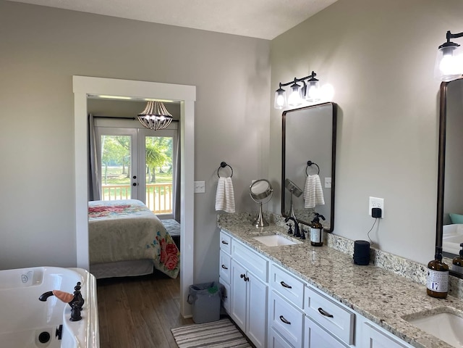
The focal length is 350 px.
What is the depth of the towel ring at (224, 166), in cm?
325.4
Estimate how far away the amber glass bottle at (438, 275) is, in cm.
163.0
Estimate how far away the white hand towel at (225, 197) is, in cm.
318.9
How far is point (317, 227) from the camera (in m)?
2.535
